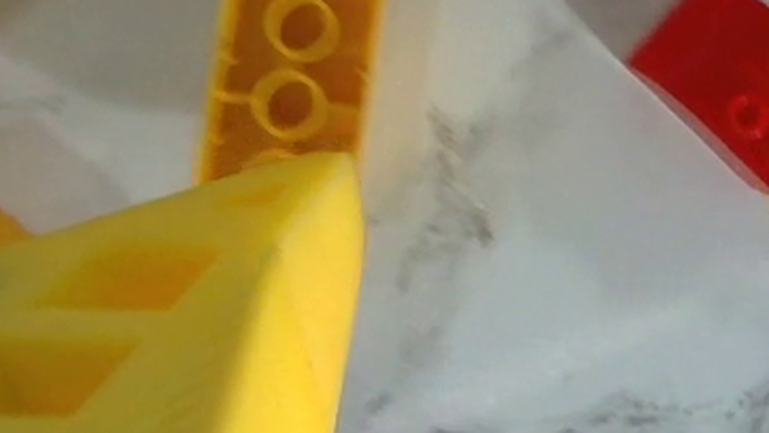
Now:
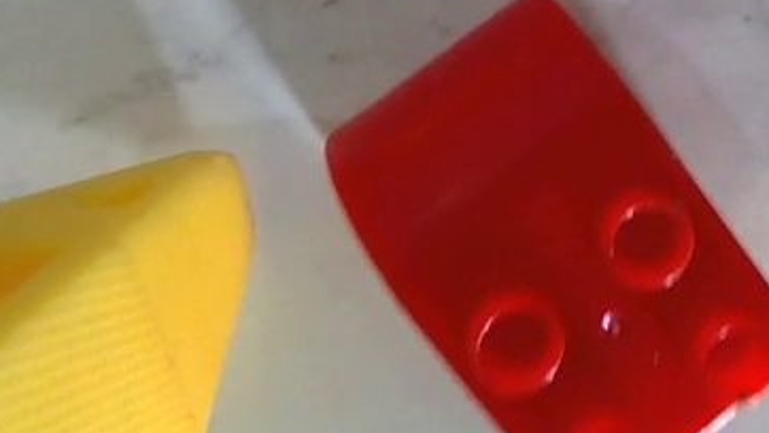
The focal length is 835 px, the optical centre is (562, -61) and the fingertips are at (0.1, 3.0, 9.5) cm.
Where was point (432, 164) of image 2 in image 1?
[687, 53]
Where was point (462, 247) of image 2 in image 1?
[713, 82]
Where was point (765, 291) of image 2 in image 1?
out of view
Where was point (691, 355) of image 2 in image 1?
out of view
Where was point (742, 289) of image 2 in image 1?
out of view
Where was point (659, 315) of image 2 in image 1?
out of view
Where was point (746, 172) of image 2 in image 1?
out of view
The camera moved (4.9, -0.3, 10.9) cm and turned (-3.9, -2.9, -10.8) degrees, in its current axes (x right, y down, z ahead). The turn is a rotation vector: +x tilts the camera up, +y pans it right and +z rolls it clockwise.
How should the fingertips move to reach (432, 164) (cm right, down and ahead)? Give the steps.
In image 1: (687, 53)
Lens distortion: small
Without the rotation = (687, 53) rotated by (3.9, 2.9, 10.8) degrees = (711, 22)
Shift in x = 711 - 432 = 279 px
Pixels from centre = 711 - 562 = 149 px
Depth = (focal length * move right - pixels from centre * move ahead) / shift = (835 * 4.9 - 149 * 10.9) / 279 = (4091.5 - 1624.1) / 279 = 2467.4 / 279 = 8.8 cm
Right of the camera = (x - centre x) * depth / focal length = (432 - 562) * 8.8 / 835 = -1.4 cm
Down from the camera = (y - centre y) * depth / focal length = (164 - (-61)) * 8.8 / 835 = 2.4 cm
From the fingertips = (right, down, depth) - fingertips = (-1.4, 2.4, 8.8) - (0.1, 3.0, 9.5) = (-1.5, -0.6, -0.7) cm
Between the fingers? yes
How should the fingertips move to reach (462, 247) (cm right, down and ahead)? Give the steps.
In image 1: (713, 82)
Lens distortion: small
Without the rotation = (713, 82) rotated by (3.9, 2.9, 10.8) degrees = (731, 55)
Shift in x = 731 - 462 = 269 px
Pixels from centre = 731 - 562 = 169 px
Depth = (focal length * move right - pixels from centre * move ahead) / shift = (835 * 4.9 - 169 * 10.9) / 269 = (4091.5 - 1842.1) / 269 = 2249.4 / 269 = 8.4 cm
Right of the camera = (x - centre x) * depth / focal length = (462 - 562) * 8.4 / 835 = -1.0 cm
Down from the camera = (y - centre y) * depth / focal length = (247 - (-61)) * 8.4 / 835 = 3.1 cm
From the fingertips = (right, down, depth) - fingertips = (-1.0, 3.1, 8.4) - (0.1, 3.0, 9.5) = (-1.1, 0.1, -1.1) cm
Between the fingers? yes
